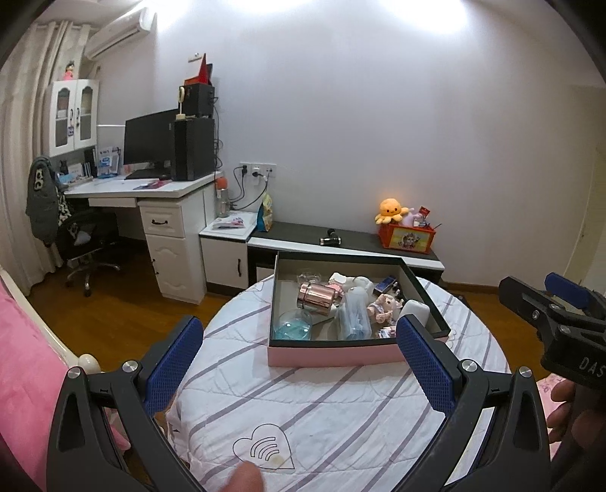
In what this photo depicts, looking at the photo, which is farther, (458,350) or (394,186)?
(394,186)

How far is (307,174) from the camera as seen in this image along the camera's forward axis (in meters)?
1.430

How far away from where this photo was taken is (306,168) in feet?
4.635

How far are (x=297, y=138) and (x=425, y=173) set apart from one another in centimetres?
86.3

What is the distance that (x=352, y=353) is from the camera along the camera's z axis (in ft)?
0.949

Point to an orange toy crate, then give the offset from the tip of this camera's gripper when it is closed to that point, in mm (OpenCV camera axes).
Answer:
(411, 237), offset (693, -108, 1168)

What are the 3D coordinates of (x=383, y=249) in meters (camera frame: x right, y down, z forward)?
(0.516, 0.003, 1.336)

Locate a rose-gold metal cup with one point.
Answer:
(316, 299)

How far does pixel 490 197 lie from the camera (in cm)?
128.0

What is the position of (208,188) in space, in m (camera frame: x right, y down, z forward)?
(-0.538, -0.368, 1.321)

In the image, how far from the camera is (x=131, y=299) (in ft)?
4.196

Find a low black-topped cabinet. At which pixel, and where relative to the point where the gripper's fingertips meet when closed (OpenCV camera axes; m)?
(293, 233), offset (-0.022, -0.129, 1.301)

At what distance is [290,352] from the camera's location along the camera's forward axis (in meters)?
0.284

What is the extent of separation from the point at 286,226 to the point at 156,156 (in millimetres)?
1036

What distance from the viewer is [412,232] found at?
128.6 cm

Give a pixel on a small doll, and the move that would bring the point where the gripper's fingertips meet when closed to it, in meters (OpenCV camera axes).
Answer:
(384,307), offset (0.152, 0.066, 0.247)

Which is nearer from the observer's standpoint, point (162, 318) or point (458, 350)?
point (458, 350)

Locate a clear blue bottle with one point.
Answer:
[352,316]

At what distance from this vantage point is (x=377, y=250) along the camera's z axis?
51.90 inches

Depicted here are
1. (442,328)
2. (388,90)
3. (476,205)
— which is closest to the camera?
(442,328)

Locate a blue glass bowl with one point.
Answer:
[292,326]

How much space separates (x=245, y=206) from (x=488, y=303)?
2160 mm

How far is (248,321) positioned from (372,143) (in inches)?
51.76
